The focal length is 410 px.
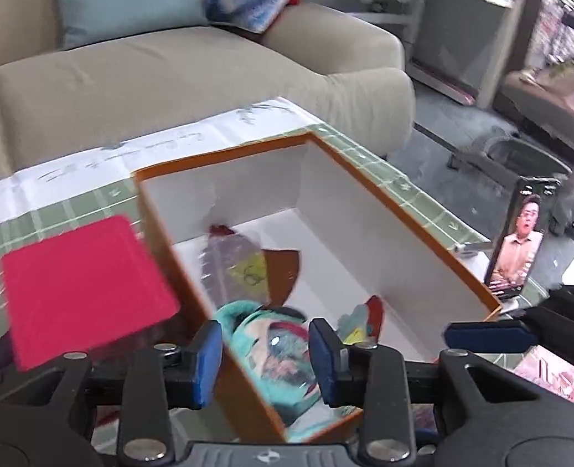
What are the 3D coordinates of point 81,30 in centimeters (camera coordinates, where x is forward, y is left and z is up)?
(89.0, 53.4, 53.5)

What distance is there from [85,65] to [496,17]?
1.896m

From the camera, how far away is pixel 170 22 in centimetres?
103.3

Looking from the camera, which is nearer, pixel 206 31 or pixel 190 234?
pixel 190 234

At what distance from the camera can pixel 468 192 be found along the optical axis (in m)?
1.350

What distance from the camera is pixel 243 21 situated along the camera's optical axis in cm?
106.3

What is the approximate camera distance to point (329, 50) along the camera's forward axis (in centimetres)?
99.2

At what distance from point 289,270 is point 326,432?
24.8 cm

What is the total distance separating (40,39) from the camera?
0.926m

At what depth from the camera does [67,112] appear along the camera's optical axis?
66.2 cm

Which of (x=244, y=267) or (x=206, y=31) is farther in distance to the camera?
(x=206, y=31)

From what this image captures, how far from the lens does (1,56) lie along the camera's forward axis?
2.901 ft

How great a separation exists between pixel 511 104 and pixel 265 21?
1.504 metres

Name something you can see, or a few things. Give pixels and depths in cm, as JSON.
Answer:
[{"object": "phone", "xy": [520, 244], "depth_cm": 39.9}, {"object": "orange box", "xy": [404, 221], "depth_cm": 37.7}, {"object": "red box", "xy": [83, 288], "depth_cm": 26.2}, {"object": "teal plush doll", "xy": [274, 349], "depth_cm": 34.6}]

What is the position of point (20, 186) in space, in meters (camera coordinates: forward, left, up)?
(0.505, 0.383, 0.068)

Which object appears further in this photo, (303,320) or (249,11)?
(249,11)

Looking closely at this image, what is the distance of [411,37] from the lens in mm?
2055

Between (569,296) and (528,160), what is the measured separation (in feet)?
5.296
